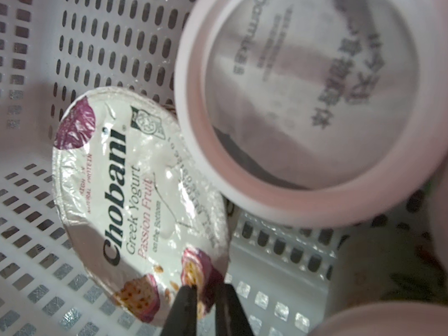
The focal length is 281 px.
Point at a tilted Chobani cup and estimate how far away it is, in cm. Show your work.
Pixel: (140, 200)
Opposite edges: (75, 102), (202, 315)
Size in the image = sqrt((202 - 75)^2 + (315 - 102)^2) = 248 px
Actual size ≈ 9.2 cm
Depth = focal length * actual size / size in the image = 281 * 9.2 / 248 = 10.4 cm
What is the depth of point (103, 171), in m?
0.12
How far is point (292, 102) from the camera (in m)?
0.08
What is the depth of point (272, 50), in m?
0.08
